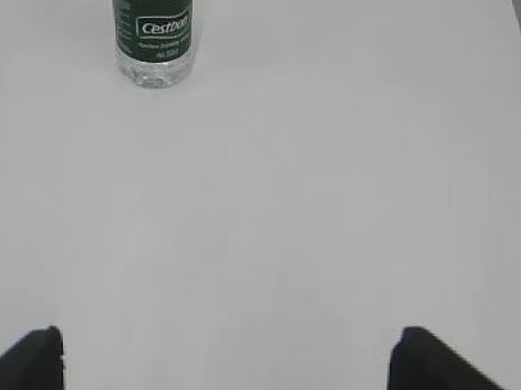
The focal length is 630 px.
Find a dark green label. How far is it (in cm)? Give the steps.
Pixel: (154, 28)
Opposite edges: (116, 23), (191, 23)
Size in pixels = 191 - 116 = 75 px
Physical size: about 5.4 cm
Distance from the camera = focal length * physical size / size in pixels = 630 * 5.4 / 75 = 45.4 cm
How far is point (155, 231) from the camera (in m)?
0.41
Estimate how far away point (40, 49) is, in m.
0.51
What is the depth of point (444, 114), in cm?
49.4
